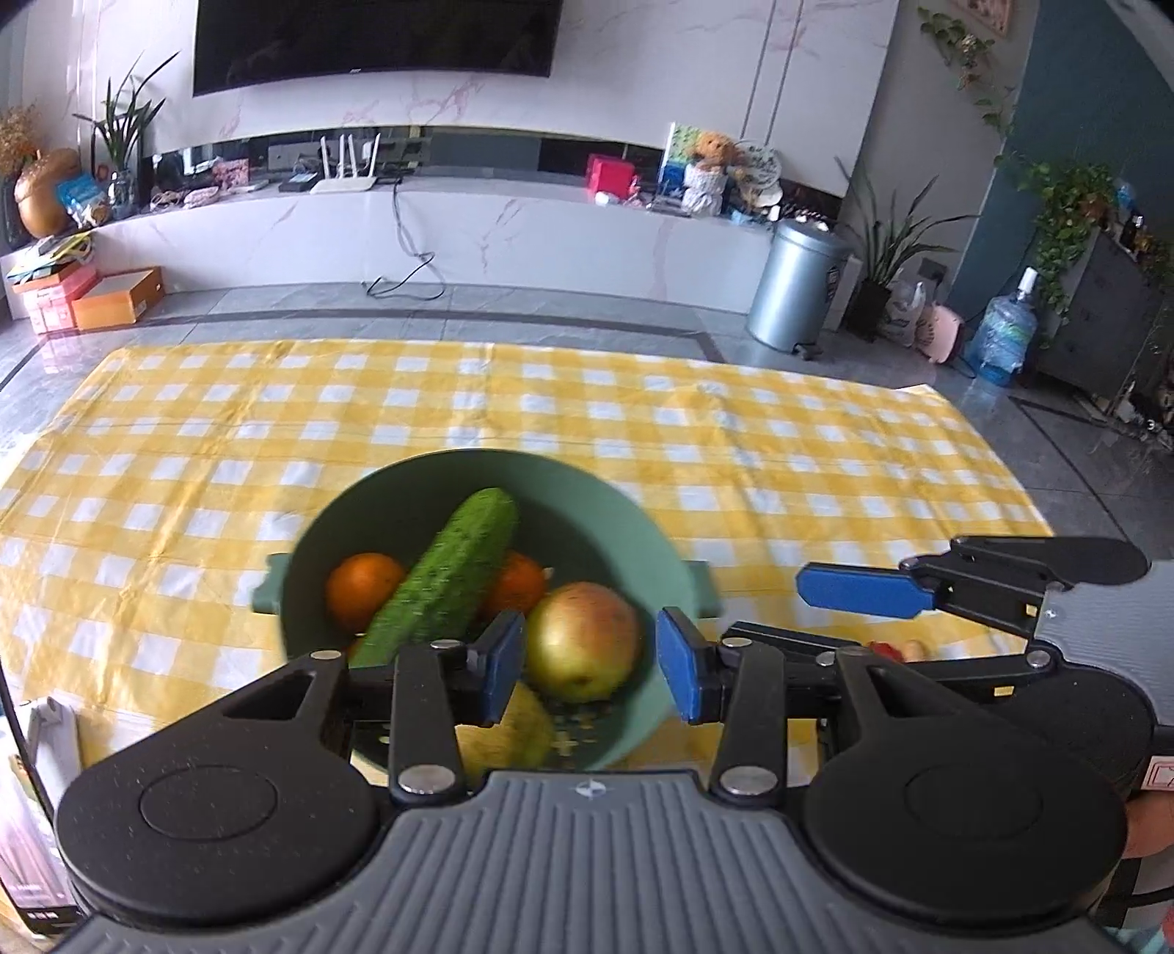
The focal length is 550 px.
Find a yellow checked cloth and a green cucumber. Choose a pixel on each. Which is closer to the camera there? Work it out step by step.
Yellow checked cloth: pixel (185, 465), depth ≈ 36.5 cm
Green cucumber: pixel (434, 604), depth ≈ 23.9 cm
Comparison: 23.9 < 36.5
Answer: green cucumber
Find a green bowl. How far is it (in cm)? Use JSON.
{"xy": [580, 528], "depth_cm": 32.6}
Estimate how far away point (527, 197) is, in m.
1.487
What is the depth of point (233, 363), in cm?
47.7
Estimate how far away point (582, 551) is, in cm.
33.1
